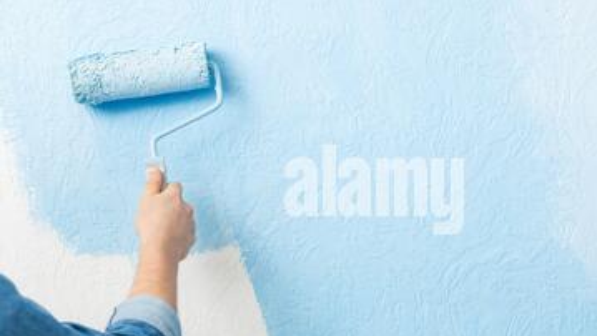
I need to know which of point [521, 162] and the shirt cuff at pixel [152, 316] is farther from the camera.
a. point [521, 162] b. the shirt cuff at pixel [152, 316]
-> a
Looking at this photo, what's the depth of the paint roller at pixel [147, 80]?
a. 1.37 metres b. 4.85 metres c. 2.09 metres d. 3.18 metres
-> c
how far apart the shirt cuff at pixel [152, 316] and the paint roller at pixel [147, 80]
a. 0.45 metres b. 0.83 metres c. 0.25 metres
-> a
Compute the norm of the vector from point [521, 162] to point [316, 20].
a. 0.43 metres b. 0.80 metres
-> a
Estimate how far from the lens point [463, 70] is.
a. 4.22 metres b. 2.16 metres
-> b
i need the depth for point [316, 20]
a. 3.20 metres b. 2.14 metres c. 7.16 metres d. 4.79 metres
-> b
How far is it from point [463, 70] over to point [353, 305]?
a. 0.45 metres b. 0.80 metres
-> a
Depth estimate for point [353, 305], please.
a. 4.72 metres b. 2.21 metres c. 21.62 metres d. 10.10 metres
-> b
